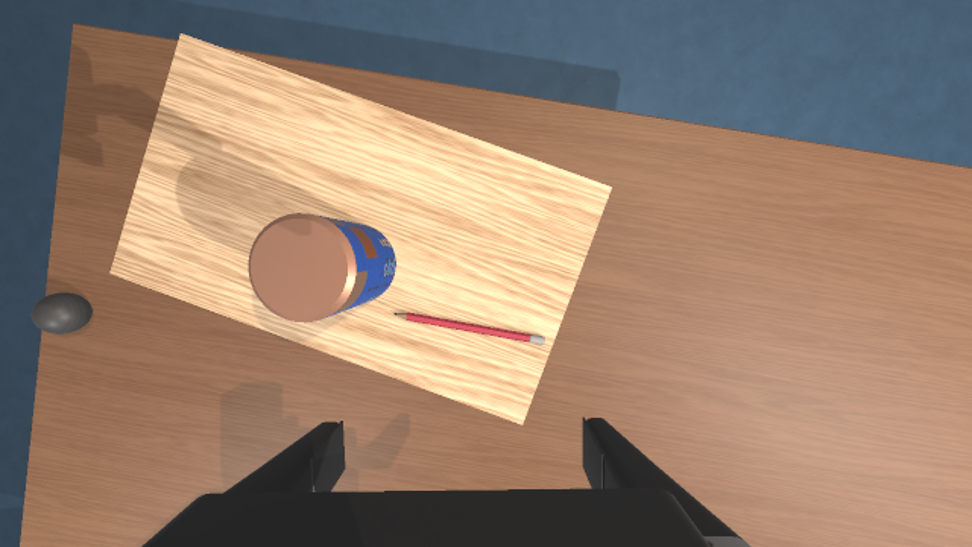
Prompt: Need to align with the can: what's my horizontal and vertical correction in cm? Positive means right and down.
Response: (-10.4, -5.0)

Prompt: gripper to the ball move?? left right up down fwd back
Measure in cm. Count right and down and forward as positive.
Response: (-37.3, -0.2, 21.7)

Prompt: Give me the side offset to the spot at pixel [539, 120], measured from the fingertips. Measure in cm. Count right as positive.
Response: 5.5

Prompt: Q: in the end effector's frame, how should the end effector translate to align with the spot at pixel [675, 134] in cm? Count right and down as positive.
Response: (17.7, -16.3)

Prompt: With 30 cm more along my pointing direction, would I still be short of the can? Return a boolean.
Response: False

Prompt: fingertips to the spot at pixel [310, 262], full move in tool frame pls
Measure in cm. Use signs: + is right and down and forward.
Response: (-11.0, -5.3, 13.3)

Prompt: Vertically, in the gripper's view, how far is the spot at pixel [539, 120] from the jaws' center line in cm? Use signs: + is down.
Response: -17.7

